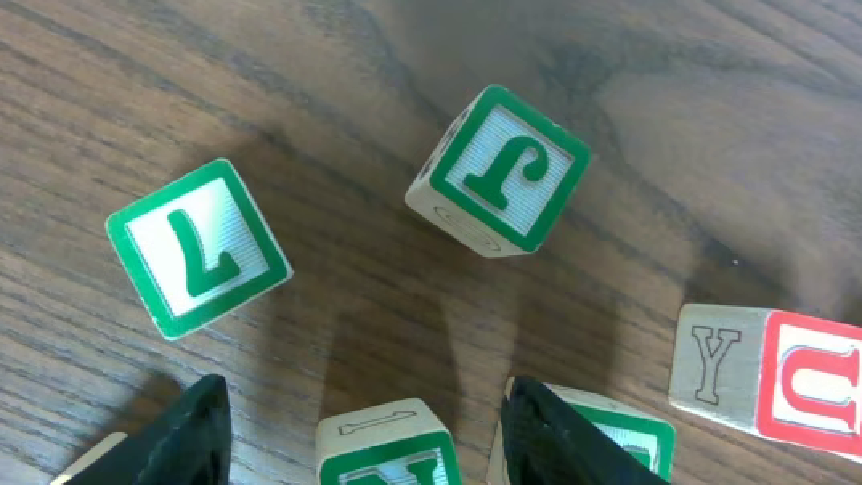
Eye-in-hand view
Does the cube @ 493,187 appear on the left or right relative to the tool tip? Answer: right
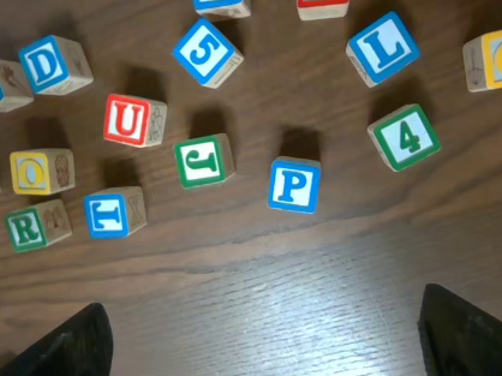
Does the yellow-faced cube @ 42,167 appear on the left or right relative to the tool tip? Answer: left
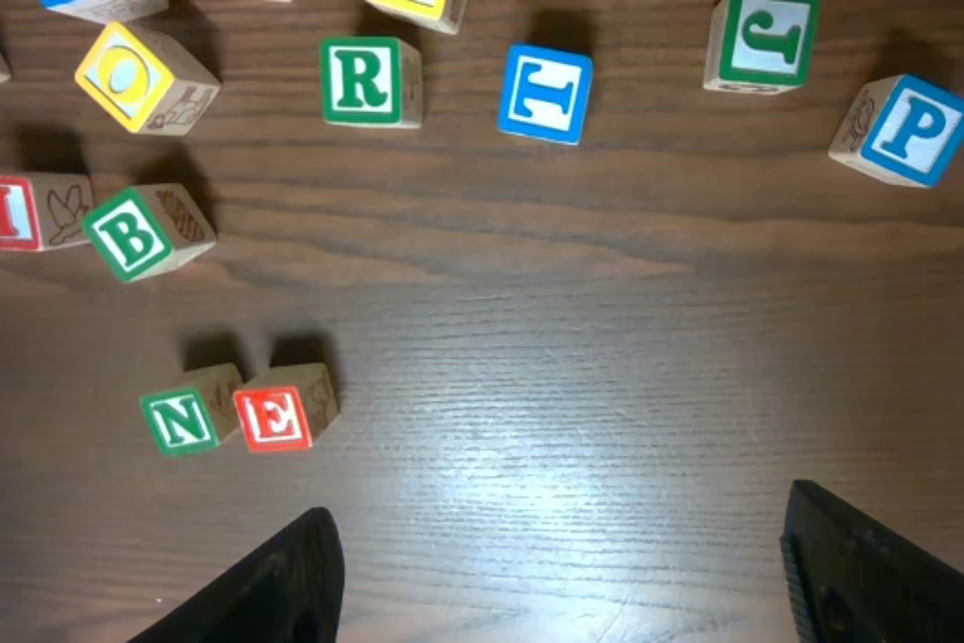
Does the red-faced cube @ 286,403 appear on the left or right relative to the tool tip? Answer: left
